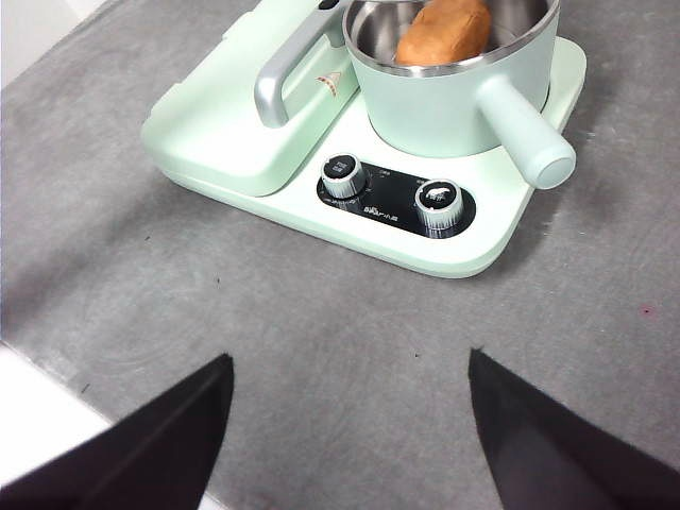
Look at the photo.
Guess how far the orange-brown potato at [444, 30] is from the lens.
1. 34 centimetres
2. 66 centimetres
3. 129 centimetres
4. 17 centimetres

1.

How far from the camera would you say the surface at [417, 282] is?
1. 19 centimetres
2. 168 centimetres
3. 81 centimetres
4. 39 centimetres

4.

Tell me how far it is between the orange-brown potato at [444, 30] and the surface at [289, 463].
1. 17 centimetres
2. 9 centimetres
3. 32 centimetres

3.

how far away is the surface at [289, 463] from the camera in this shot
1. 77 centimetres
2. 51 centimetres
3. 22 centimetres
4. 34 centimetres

4.

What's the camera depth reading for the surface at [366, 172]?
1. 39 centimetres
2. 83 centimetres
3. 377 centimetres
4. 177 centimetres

1.

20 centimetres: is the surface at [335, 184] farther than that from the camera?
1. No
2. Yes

2.

